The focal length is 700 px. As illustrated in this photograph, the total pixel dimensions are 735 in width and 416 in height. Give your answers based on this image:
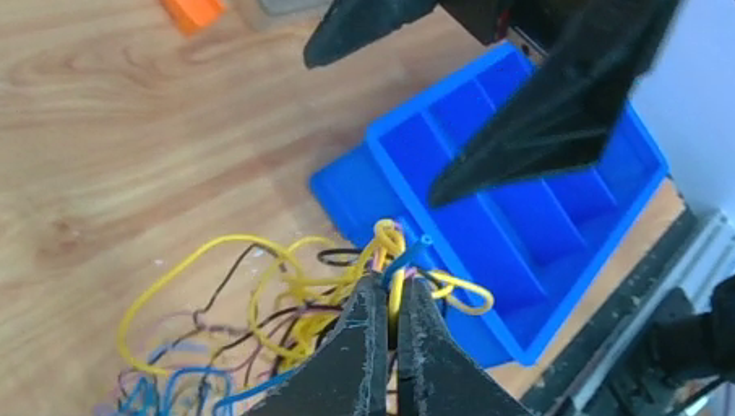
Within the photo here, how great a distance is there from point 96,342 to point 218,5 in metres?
0.258

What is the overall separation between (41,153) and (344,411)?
39.6 cm

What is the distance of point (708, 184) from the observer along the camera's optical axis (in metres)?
0.933

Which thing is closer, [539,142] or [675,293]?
[539,142]

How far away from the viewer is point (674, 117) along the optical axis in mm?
929

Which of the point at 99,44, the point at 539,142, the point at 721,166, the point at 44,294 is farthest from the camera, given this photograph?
the point at 721,166

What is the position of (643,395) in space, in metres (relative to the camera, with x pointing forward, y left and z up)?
(0.663, -0.266, -0.181)

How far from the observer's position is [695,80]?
2.930 feet

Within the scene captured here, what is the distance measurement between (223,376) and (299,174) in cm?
16.9

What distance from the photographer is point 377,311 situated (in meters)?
0.119

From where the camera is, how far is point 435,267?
483 mm

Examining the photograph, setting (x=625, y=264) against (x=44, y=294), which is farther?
(x=625, y=264)

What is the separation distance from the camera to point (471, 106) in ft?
2.025

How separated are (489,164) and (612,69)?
0.195ft

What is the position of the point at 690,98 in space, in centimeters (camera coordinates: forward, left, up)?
(90.5, -42.7, 14.5)

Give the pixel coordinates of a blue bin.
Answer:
[510,299]

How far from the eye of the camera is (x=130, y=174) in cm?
45.1

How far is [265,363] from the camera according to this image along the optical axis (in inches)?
18.05

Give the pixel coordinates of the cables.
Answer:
(242,324)
